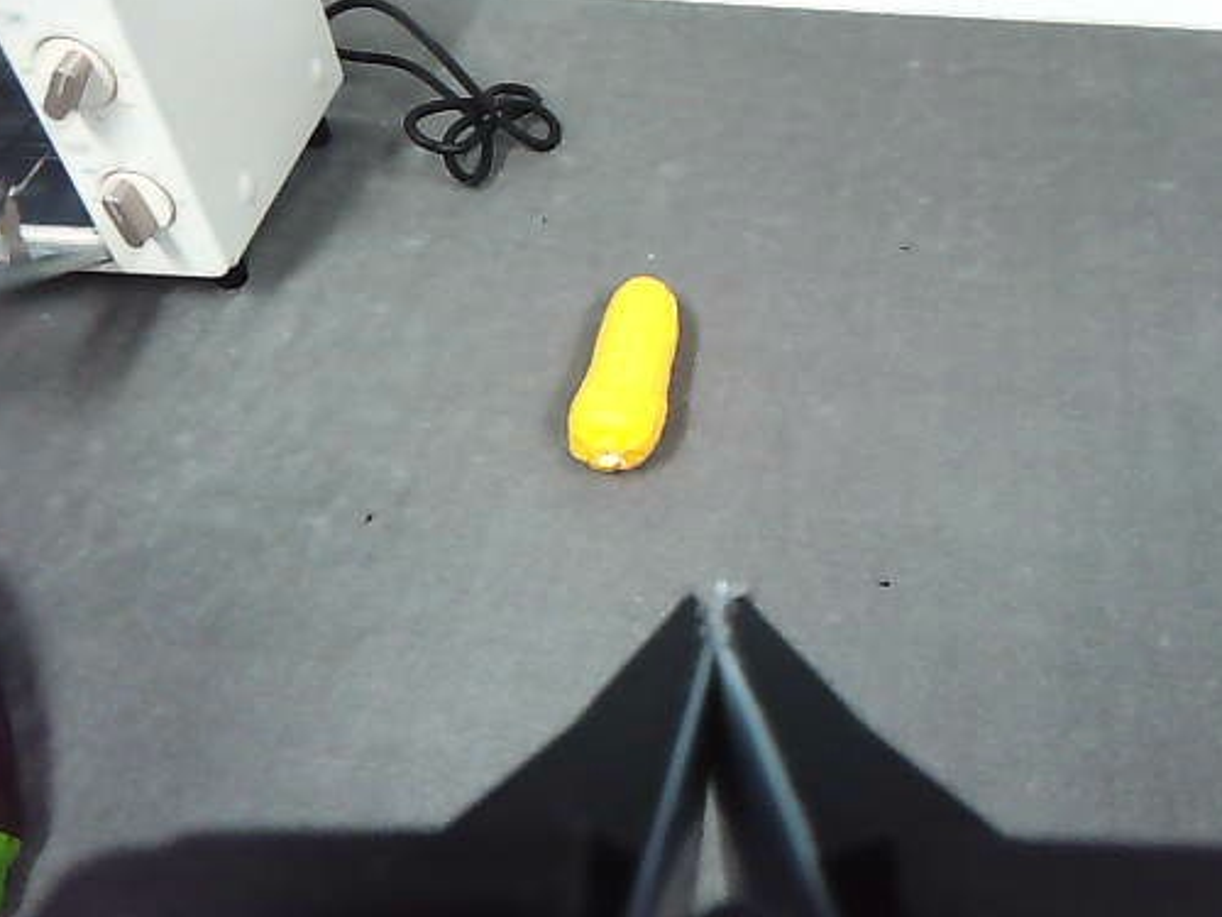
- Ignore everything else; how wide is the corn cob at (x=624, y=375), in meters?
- Approx. 0.045 meters
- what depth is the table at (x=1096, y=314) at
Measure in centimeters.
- Approx. 62.2 centimeters
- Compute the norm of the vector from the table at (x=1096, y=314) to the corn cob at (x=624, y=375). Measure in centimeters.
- Approx. 27.4 centimeters
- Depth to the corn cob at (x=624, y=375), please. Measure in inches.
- Approx. 21.2 inches
